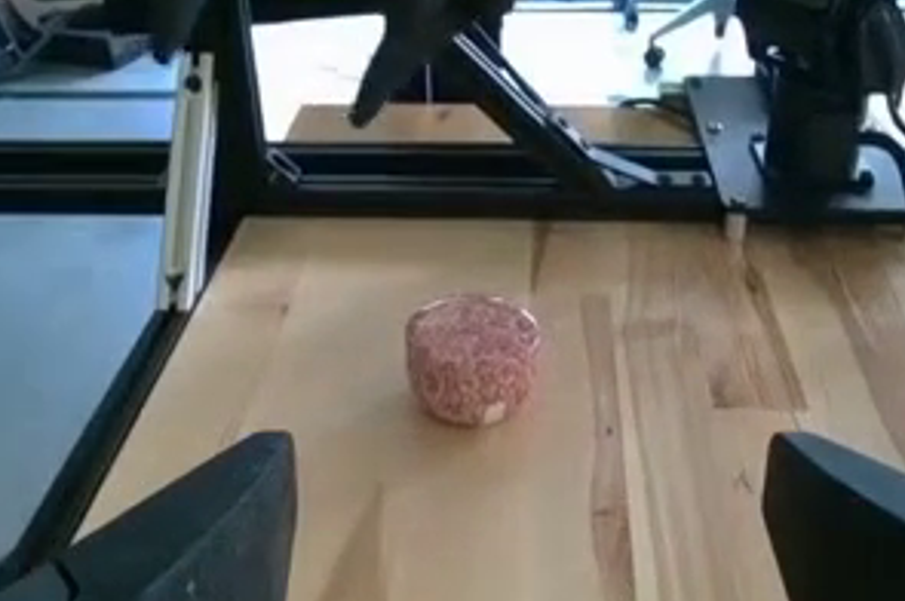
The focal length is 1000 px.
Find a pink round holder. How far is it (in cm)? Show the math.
Pixel: (473, 332)
Edge pixels: (473, 295), (473, 424)
Size in the image = 424 - 295 = 129 px
True size ≈ 6.2 cm
Distance from the camera = focal length · true size / size in the image = 1000 · 6.2 / 129 = 48.1 cm
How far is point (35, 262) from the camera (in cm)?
233.1
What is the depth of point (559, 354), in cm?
51.0
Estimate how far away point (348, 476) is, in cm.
43.7
